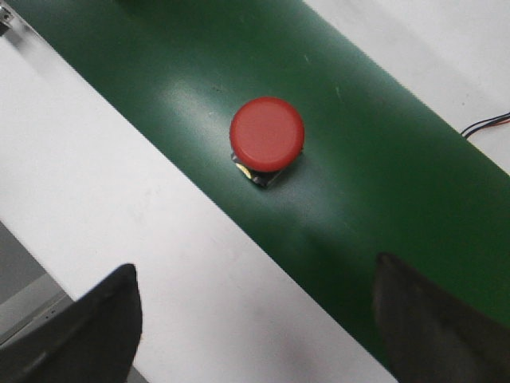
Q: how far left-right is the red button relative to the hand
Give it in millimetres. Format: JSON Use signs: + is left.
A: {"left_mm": -3}
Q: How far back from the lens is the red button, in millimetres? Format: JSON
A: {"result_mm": 185}
